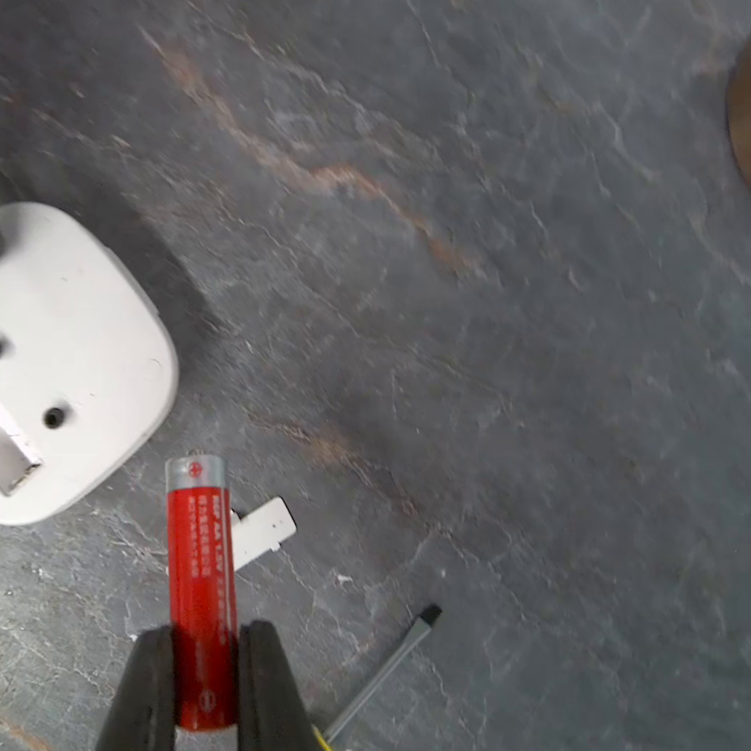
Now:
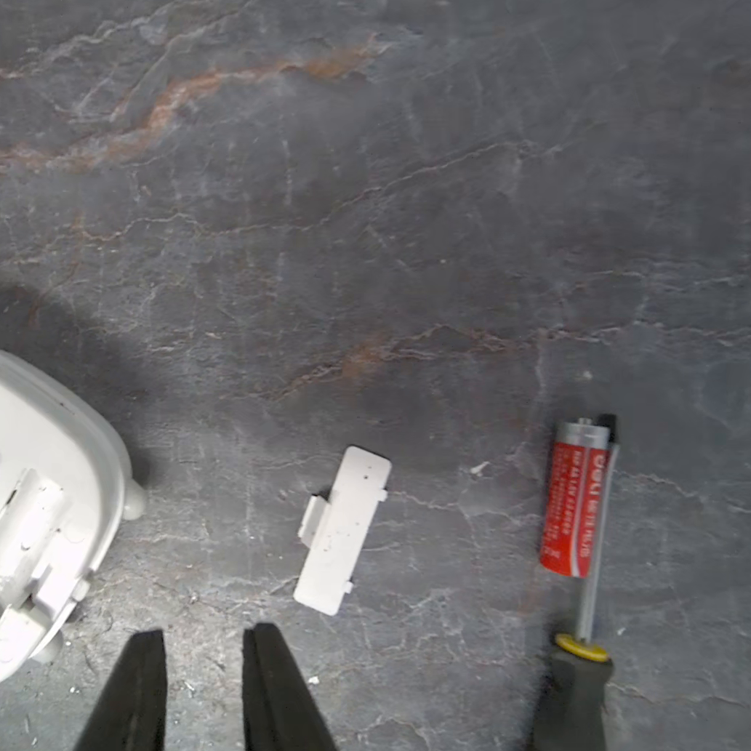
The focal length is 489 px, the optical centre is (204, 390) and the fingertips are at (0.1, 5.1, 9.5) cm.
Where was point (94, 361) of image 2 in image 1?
[156, 288]
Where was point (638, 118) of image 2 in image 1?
[571, 447]
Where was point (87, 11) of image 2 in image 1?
[333, 65]
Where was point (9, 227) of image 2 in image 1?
[171, 142]
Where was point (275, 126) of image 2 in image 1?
[387, 254]
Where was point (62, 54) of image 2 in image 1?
[297, 74]
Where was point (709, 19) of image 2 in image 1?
[637, 427]
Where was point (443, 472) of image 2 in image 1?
[320, 563]
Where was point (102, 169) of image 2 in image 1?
[264, 170]
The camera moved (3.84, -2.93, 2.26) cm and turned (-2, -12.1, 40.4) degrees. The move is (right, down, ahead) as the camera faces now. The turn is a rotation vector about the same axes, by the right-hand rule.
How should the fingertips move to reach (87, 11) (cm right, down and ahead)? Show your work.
Same point in image 1: (333, 65)
Lens distortion: small, but non-square pixels can throw off triangulation
Depth ≈ 18.3 cm
Right of the camera ≈ -4.4 cm
Down from the camera ≈ -13.2 cm
Offset = (right, down, depth) - fingertips = (-4.4, -13.2, 18.3) - (0.1, 5.1, 9.5) = (-4.5, -18.3, 8.8) cm
Is that point where the fingertips would close? no
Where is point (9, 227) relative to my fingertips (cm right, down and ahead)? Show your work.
Same point in image 1: (171, 142)
Lens distortion: small, but non-square pixels can throw off triangulation
Depth ≈ 18.8 cm
Right of the camera ≈ -7.5 cm
Down from the camera ≈ -5.9 cm
Offset = (right, down, depth) - fingertips = (-7.5, -5.9, 18.8) - (0.1, 5.1, 9.5) = (-7.6, -11.0, 9.3) cm
Is that point where the fingertips would close? no
